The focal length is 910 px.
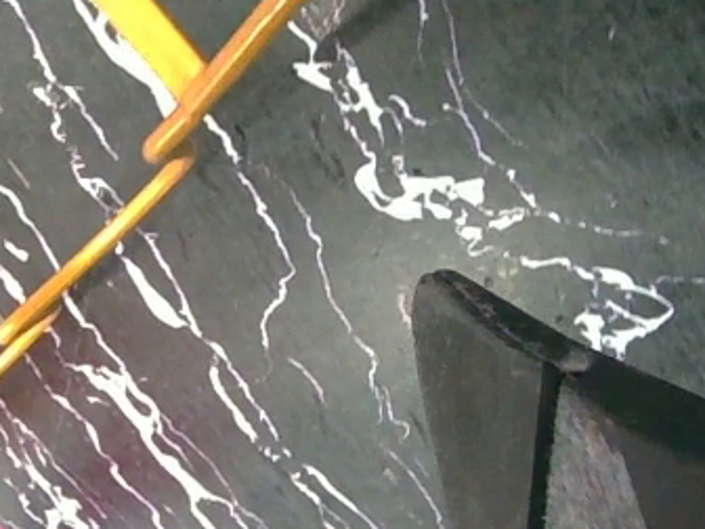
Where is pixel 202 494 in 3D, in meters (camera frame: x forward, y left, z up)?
(0.324, 0.054, -0.081)

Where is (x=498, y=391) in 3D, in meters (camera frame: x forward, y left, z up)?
(0.115, -0.017, -0.015)

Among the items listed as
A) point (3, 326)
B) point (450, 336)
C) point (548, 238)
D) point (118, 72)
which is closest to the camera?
point (450, 336)

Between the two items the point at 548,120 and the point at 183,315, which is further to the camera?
the point at 183,315

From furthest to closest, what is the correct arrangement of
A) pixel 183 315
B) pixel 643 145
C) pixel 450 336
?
pixel 183 315
pixel 643 145
pixel 450 336

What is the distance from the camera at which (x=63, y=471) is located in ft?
1.228

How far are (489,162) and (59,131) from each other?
0.440 ft

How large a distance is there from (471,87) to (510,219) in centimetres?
3.0

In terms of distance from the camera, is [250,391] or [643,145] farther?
[250,391]

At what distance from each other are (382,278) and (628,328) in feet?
0.185

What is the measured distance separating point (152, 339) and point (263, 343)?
0.159ft

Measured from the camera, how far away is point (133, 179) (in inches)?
10.07

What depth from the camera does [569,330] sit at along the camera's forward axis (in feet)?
0.679

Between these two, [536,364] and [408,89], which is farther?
[408,89]

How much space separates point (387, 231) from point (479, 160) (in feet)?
0.107

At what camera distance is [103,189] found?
0.869 ft

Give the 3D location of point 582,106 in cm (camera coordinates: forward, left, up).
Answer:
(17.8, -4.2, 3.0)

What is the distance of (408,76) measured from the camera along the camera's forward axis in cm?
19.2

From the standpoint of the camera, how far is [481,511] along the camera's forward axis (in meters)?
0.123

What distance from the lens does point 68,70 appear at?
245 millimetres

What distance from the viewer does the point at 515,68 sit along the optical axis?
0.591 ft

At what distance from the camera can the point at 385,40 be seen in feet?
0.624

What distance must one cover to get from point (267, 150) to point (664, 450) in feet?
0.510
